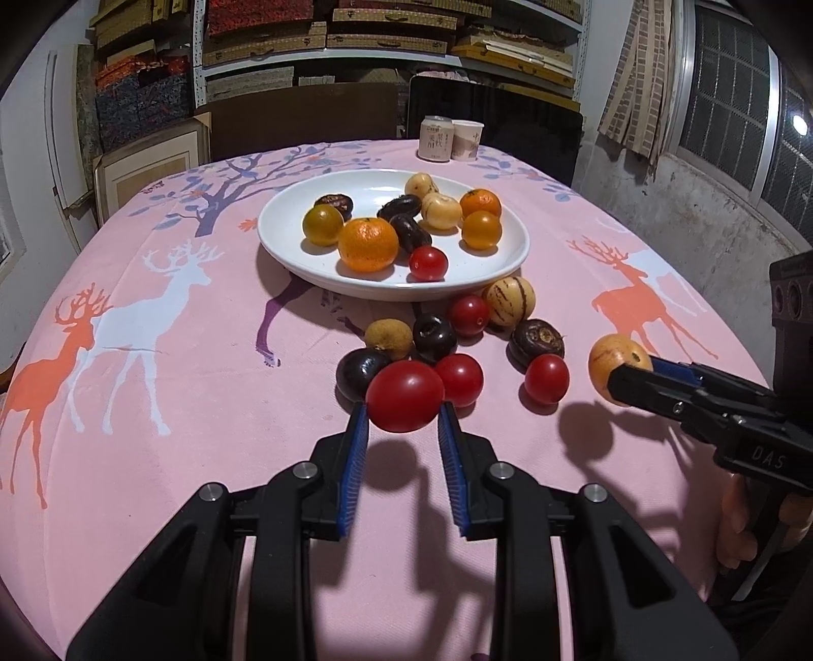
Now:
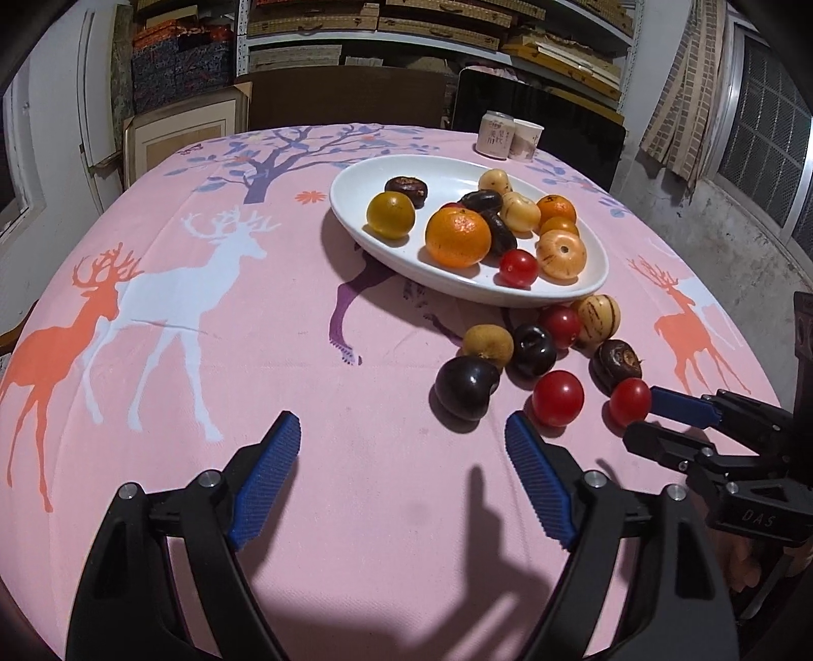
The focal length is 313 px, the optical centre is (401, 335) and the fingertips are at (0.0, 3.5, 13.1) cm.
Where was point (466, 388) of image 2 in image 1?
[358, 377]
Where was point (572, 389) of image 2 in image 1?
[467, 370]
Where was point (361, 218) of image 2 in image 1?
[294, 236]
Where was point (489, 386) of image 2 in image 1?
[375, 373]
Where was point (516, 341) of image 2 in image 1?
[415, 331]
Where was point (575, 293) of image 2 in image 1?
[483, 278]
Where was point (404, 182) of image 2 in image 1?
[330, 200]
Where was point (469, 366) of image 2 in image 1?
[363, 357]
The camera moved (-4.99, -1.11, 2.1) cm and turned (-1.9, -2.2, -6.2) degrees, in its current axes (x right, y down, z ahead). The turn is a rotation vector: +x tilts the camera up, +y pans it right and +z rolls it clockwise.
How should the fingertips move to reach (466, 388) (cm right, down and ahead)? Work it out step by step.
Same point in image 1: (358, 377)
Lens distortion: small
With the camera's turn undone = (358, 377) rotated by (1.9, 2.2, 6.2) degrees = (367, 362)
Parallax in x = 367 − 466 = -99 px
Pixels from centre = 367 − 401 = -34 px
Depth = (focal length × move right − pixels from centre × move ahead) ÷ parallax = (313 × (-4.99) − (-34) × 2.1) ÷ (-99) = (-1561.87 − (-71.4)) ÷ (-99) = -1490.47 ÷ (-99) = 15.1 cm
Right of the camera = (x − centre x) × depth ÷ focal length = (466 − 401) × 15.1 ÷ 313 = 3.1 cm
Down from the camera = (y − centre y) × depth ÷ focal length = (388 − 335) × 15.1 ÷ 313 = 2.6 cm
Offset = (right, down, depth) − fingertips = (3.1, 2.6, 15.1) − (0.0, 3.5, 13.1) = (3.1, -0.9, 2.0) cm
Between the fingers? no
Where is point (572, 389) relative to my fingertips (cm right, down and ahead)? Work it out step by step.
Same point in image 1: (467, 370)
Lens distortion: too large to triangulate
Depth by eye ≈ 14.4 cm
Right of the camera ≈ 8.9 cm
Down from the camera ≈ 2.8 cm
Offset = (right, down, depth) − fingertips = (8.9, 2.8, 14.4) − (0.0, 3.5, 13.1) = (8.9, -0.7, 1.3) cm
Between the fingers? no
